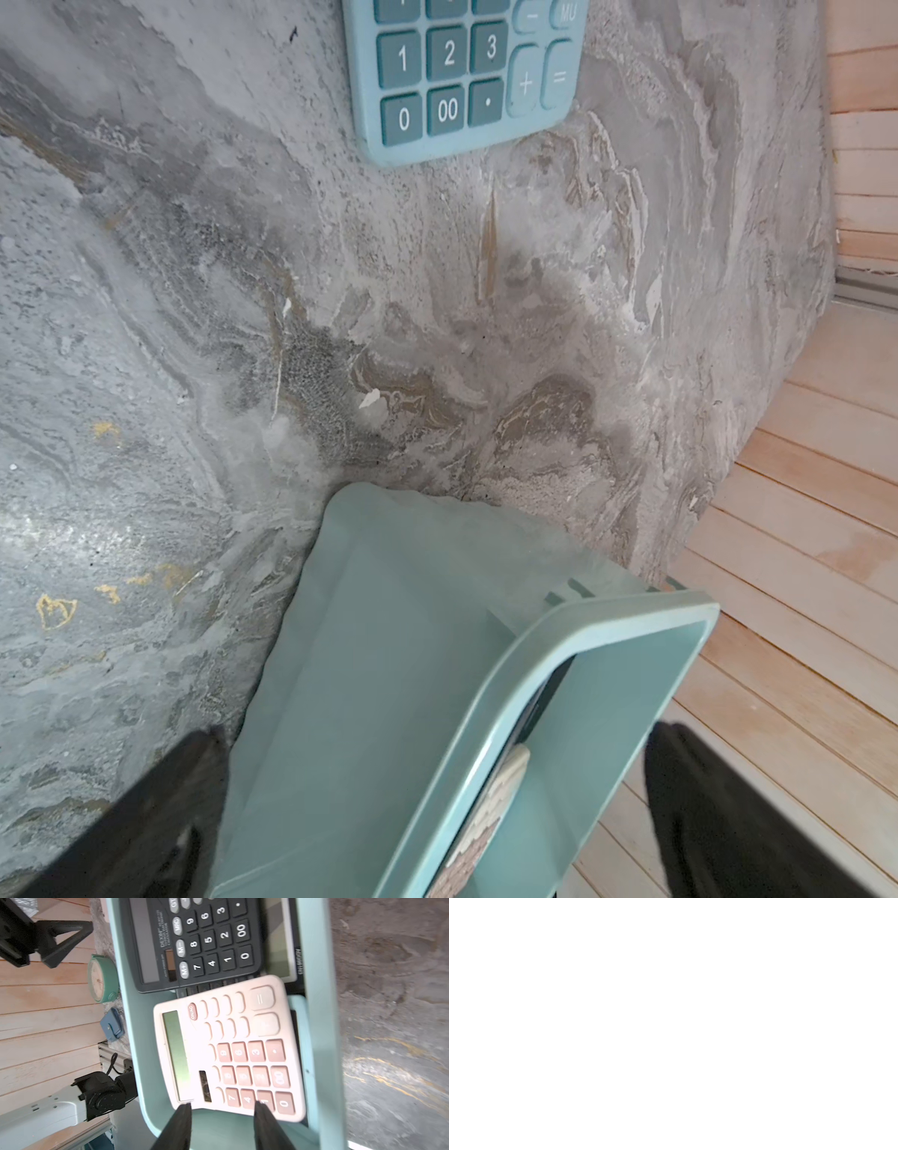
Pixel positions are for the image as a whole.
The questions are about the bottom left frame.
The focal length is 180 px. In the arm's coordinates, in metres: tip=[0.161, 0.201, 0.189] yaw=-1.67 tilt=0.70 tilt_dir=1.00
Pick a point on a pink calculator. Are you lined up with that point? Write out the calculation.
Pink calculator: pixel (228, 1051)
Where the gripper would land if lowered straight down: (279, 1061)
Gap right in the picture ≈ -0.049 m
Gap up in the picture ≈ -0.002 m
Picture right, in the arm's axes = (cos(yaw), sin(yaw)) = (cos(-1.67), sin(-1.67)) = (-0.099, -0.995)
Picture up, in the arm's axes = (-sin(yaw), cos(yaw)) = (0.995, -0.099)
Move = gap right × picture right + gap up × picture up = -0.049 × (-0.099, -0.995) + (-0.002) × (0.995, -0.099) = (0.003, 0.049) m
New position = tip + move = (0.161, 0.201) + (0.003, 0.049) = (0.164, 0.250) m
Distance to move = √(0.003² + 0.049²) = 0.049 m
Lined up (within 0.02 m)? 0.049 ≥ 0.02, so no
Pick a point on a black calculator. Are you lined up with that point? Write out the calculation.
Black calculator: pixel (194, 926)
Where the gripper would land if lowered straight down: (279, 1061)
Gap right in the picture ≈ -0.091 m
Gap up in the picture ≈ 0.110 m
Picture right, in the arm's axes = (cos(yaw), sin(yaw)) = (cos(-1.67), sin(-1.67)) = (-0.099, -0.995)
Picture up, in the arm's axes = (-sin(yaw), cos(yaw)) = (0.995, -0.099)
Move = gap right × picture right + gap up × picture up = -0.091 × (-0.099, -0.995) + 0.110 × (0.995, -0.099) = (0.118, 0.080) m
New position = tip + move = (0.161, 0.201) + (0.118, 0.080) = (0.279, 0.281) m
Distance to move = √(0.118² + 0.080²) = 0.143 m
Lined up (within 0.02 m)? 0.143 ≥ 0.02, so no
